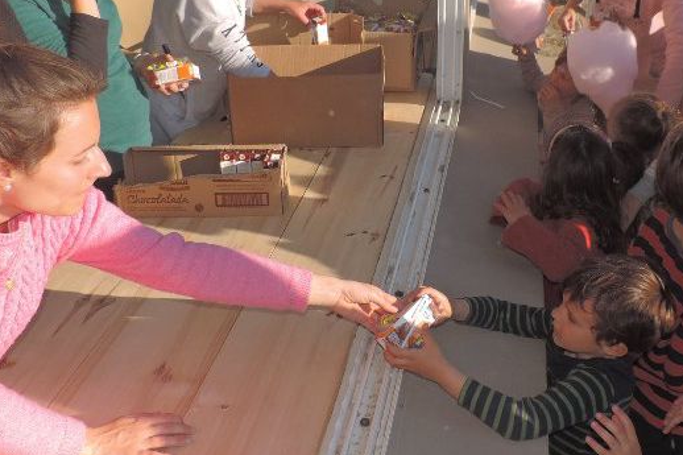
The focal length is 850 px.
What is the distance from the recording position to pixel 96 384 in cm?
216

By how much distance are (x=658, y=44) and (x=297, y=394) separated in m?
2.29

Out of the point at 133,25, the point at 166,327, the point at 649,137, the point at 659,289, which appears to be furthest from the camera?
the point at 133,25

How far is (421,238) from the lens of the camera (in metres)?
2.86

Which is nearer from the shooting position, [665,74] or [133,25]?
[665,74]

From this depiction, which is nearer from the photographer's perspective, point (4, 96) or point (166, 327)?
point (4, 96)

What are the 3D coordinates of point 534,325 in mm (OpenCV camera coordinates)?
(555, 280, 2414)

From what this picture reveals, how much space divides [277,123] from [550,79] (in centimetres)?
136

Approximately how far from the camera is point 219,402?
209 centimetres

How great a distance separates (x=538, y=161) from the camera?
369 centimetres

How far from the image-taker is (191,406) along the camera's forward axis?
6.84 feet

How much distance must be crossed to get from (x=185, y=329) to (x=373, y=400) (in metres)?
0.60

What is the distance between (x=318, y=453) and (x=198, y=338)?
1.87ft

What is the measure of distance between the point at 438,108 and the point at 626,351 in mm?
2134

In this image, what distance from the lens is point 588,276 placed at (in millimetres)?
1986

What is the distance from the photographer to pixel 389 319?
2205mm

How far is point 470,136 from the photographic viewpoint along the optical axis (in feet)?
12.9

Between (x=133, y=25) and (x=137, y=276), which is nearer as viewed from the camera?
(x=137, y=276)

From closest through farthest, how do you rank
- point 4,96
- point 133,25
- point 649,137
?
point 4,96, point 649,137, point 133,25

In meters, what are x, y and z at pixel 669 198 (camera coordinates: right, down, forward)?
(0.87, -0.08, 2.19)

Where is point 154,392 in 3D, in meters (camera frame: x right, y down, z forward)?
(-0.46, 0.40, 2.14)

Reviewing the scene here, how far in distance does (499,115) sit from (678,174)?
6.96ft

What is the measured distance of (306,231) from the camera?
2.88 m
